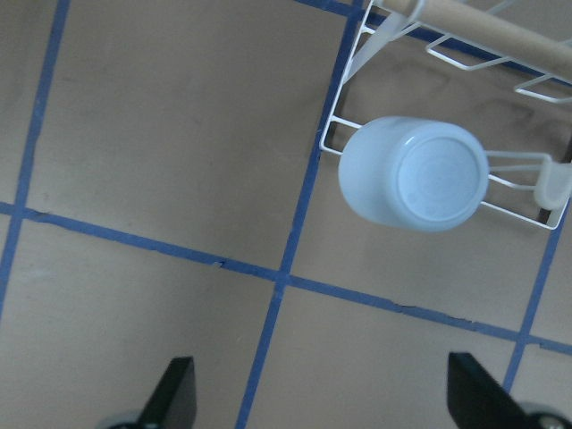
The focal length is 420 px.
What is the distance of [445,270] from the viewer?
1.257ft

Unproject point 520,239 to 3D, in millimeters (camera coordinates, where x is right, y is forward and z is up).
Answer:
(215, 383, -23)

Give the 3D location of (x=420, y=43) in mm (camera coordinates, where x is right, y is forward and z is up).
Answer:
(115, 359, 148)

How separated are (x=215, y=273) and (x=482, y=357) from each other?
0.264 meters

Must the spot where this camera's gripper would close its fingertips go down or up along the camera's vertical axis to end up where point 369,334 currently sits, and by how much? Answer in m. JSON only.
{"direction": "down", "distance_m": 0.054}

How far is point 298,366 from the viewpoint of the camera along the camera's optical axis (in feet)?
1.266

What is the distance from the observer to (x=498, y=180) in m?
0.374

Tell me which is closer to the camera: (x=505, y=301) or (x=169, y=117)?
(x=169, y=117)

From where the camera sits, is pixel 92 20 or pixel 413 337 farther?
pixel 413 337

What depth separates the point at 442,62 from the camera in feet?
1.186

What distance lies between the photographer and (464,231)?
1.245 ft

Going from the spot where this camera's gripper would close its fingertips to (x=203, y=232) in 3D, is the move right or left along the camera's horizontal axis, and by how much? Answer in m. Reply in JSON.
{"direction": "left", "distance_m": 0.087}

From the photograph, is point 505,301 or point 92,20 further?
point 505,301

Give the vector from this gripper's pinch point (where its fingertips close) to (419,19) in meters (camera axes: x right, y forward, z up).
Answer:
(0.052, 0.040, 0.152)

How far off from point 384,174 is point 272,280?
0.188 meters

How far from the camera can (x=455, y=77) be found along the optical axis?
14.32 inches

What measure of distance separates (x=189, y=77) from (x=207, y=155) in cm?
6.8

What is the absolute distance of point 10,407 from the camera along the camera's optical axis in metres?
0.376

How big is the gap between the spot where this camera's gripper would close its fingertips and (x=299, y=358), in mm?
238

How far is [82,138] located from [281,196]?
176 millimetres

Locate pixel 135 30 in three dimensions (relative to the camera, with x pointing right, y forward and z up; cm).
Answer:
(-12.8, 34.7, 15.4)

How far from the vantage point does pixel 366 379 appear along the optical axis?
1.281ft

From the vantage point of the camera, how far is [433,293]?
385 mm

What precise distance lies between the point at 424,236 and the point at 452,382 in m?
0.251

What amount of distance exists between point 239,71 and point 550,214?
1.016ft
